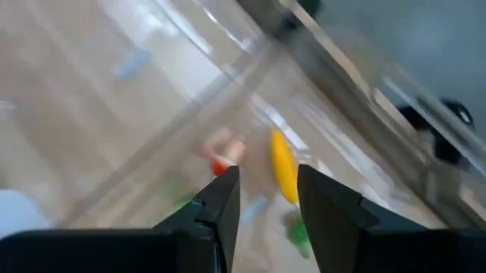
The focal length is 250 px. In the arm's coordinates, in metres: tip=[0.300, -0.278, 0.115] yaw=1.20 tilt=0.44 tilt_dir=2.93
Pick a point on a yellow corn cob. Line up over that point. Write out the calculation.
Yellow corn cob: at (282, 158)
Going straight down, the gripper lands at: (263, 166)
Gap right in the image ≈ 0.015 m
Gap up in the image ≈ 0.007 m
Image right, in the arm's axes = (cos(yaw), sin(yaw)) = (cos(1.20), sin(1.20)) = (0.362, 0.932)
Image up, in the arm's axes = (-sin(yaw), cos(yaw)) = (-0.932, 0.362)
Move = gap right × image right + gap up × image up = 0.015 × (0.362, 0.932) + 0.007 × (-0.932, 0.362) = (-0.001, 0.017) m
Target = tip + move = (0.300, -0.278) + (-0.001, 0.017) = (0.299, -0.261) m
Length of the move = √((-0.001)² + 0.017²) = 0.017 m
Lined up to begin with (within 0.02 m)? 0.017 < 0.02, so yes
